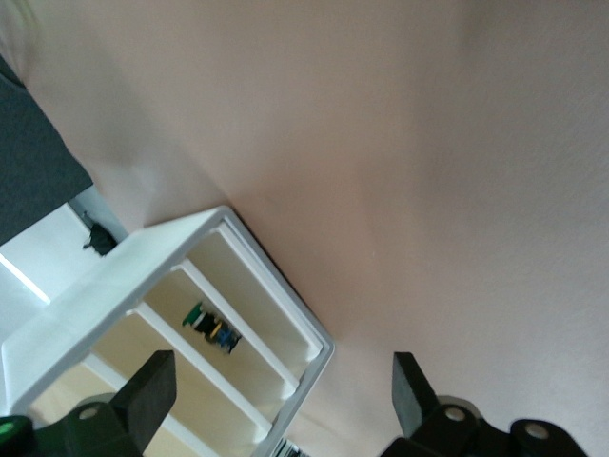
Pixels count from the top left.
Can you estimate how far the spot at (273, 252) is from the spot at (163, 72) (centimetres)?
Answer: 24.4 cm.
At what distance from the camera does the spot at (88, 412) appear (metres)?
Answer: 0.105 m.
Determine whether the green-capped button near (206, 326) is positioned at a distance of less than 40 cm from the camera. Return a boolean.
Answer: False
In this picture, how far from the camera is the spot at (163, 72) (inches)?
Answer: 14.4 in.
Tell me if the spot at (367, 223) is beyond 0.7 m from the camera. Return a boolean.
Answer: False
